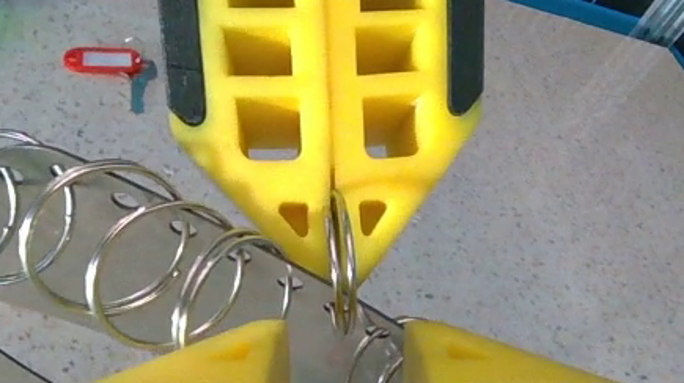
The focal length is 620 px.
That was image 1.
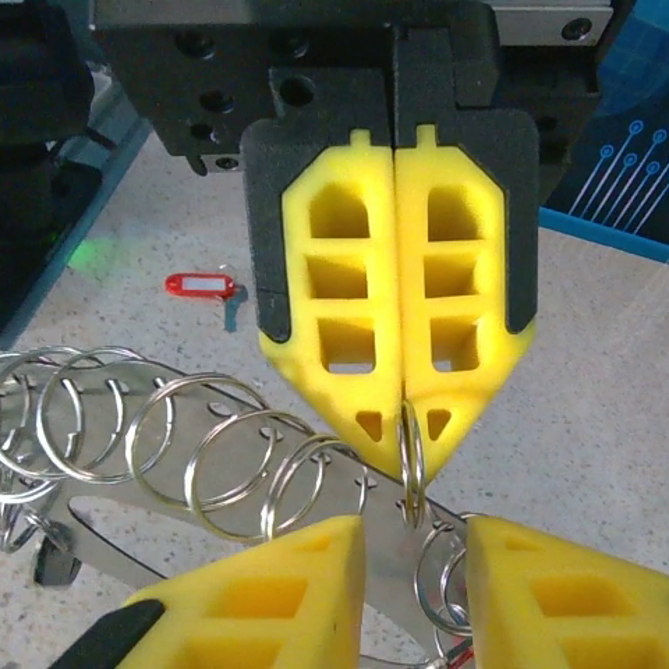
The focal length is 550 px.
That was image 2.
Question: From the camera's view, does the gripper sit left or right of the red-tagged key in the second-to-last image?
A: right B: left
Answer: A: right

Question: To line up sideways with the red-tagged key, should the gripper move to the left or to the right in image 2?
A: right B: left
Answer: B: left

